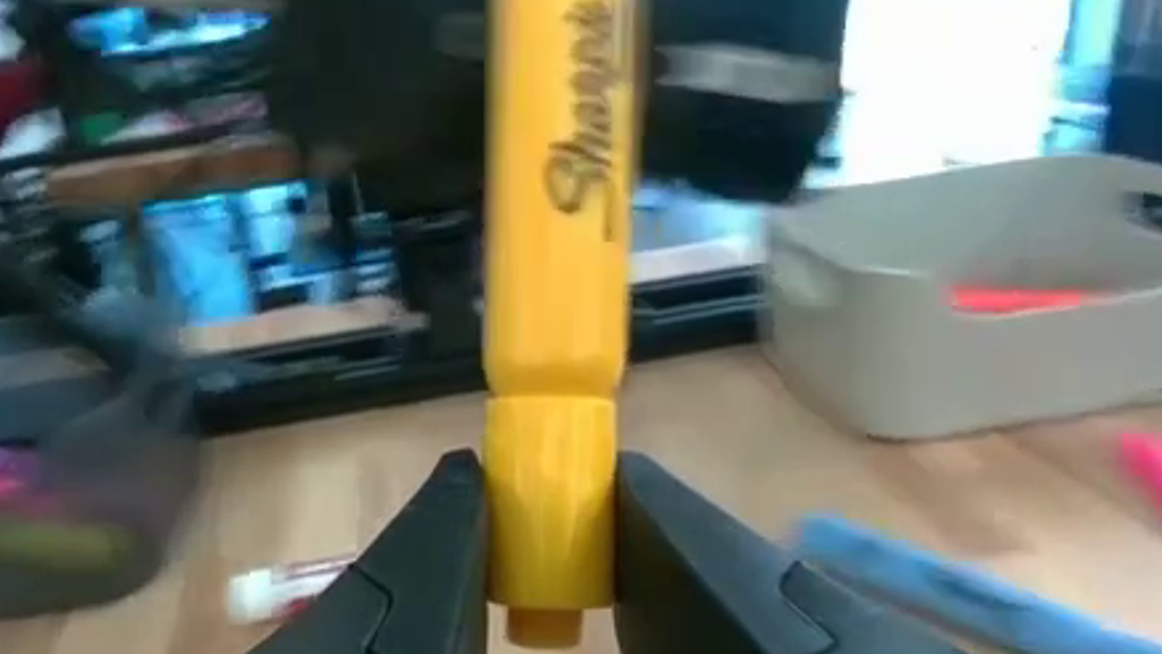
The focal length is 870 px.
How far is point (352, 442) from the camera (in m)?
0.44
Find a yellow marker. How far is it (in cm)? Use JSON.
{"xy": [565, 35], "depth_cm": 10.3}
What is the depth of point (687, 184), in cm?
22.2
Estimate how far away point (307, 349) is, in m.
0.51
